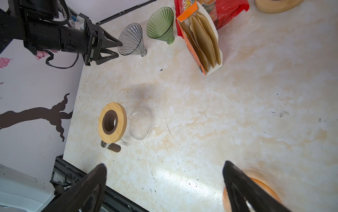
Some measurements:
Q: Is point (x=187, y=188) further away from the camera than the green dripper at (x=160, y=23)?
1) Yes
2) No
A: 2
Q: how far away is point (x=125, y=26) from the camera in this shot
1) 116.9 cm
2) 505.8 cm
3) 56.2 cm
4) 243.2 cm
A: 3
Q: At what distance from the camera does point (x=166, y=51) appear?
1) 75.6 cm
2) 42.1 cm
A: 2
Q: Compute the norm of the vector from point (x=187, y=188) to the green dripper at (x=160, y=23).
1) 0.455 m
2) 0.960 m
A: 1
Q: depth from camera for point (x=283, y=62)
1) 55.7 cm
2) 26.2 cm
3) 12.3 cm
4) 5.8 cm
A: 2
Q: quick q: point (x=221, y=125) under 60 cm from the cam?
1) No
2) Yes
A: 2
